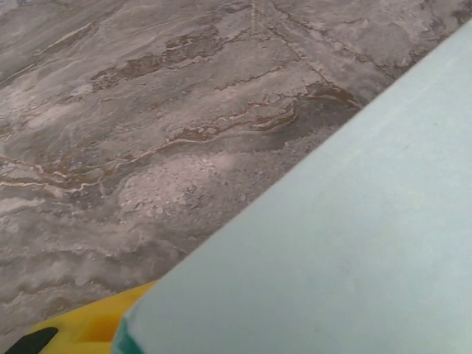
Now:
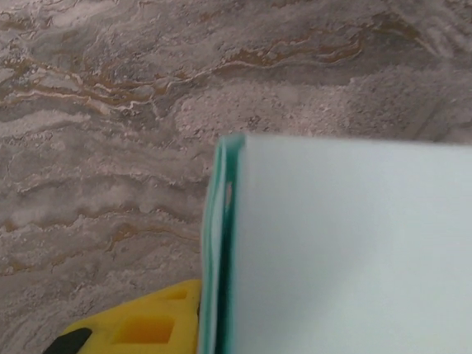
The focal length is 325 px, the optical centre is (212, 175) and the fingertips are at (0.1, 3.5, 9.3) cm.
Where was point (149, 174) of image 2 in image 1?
[89, 248]
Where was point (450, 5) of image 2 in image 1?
[381, 68]
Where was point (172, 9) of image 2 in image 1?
[127, 103]
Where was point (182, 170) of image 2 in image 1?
[119, 242]
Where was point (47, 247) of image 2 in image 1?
out of view
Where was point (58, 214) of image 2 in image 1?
[0, 293]
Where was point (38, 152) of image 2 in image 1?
out of view
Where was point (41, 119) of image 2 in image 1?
[3, 206]
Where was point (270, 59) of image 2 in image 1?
[210, 133]
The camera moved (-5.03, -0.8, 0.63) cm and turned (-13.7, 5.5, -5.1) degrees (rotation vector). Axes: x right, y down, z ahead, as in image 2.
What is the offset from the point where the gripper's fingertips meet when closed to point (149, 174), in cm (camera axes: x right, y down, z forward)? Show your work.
Same point in image 1: (89, 248)
Lens distortion: small
Corrected for the turn = (89, 248) rotated by (13.7, -5.5, 5.1) degrees = (52, 158)
Shift in x = 52 - 149 = -97 px
Pixels from centre = 52 - 212 = -160 px
Depth = (focal length × move right - pixels from centre × move ahead) / shift = (325 × (-5.03) - (-160) × 0.63) / (-97) = (-1634.75 - (-100.8)) / (-97) = -1533.95 / (-97) = 15.8 cm
Right of the camera = (x - centre x) × depth / focal length = (149 - 212) × 15.8 / 325 = -3.1 cm
Down from the camera = (y - centre y) × depth / focal length = (174 - 175) × 15.8 / 325 = 0.0 cm
Offset = (right, down, depth) - fingertips = (-3.1, 0.0, 15.8) - (0.1, 3.5, 9.3) = (-3.2, -3.5, 6.5) cm
Would closing now pinch that exact spot? no
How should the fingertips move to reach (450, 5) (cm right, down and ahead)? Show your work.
Same point in image 1: (381, 68)
Lens distortion: small
Corrected for the turn = (381, 68) rotated by (13.7, -5.5, 5.1) degrees = (372, -3)
Shift in x = 372 - 450 = -78 px
Pixels from centre = 372 - 212 = 160 px
Depth = (focal length × move right - pixels from centre × move ahead) / shift = (325 × (-5.03) - 160 × 0.63) / (-78) = (-1634.75 - 100.8) / (-78) = -1735.55 / (-78) = 22.3 cm
Right of the camera ≈ 16.6 cm
Down from the camera ≈ -11.9 cm
Offset = (right, down, depth) - fingertips = (16.6, -11.9, 22.3) - (0.1, 3.5, 9.3) = (16.5, -15.4, 13.0) cm
Would closing now pinch that exact spot? no
